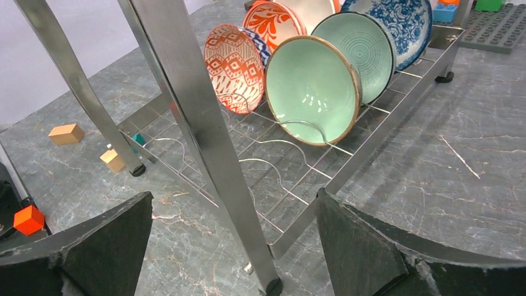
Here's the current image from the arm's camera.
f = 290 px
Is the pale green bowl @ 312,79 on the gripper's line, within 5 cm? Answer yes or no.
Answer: No
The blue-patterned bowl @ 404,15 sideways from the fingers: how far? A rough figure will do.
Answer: Something like 22 cm right.
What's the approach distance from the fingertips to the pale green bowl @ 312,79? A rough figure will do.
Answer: 20 cm or so.
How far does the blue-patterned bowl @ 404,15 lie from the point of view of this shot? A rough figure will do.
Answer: Roughly 38 cm from the viewpoint.
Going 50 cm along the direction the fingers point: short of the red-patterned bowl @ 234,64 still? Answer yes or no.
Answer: No
